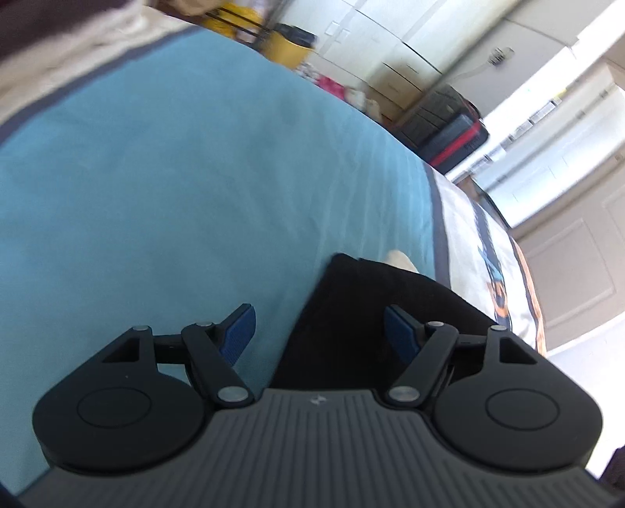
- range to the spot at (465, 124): 97.7cm
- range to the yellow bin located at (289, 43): 107.4cm
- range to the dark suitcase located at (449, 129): 101.2cm
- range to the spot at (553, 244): 140.4cm
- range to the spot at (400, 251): 30.6cm
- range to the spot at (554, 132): 183.4cm
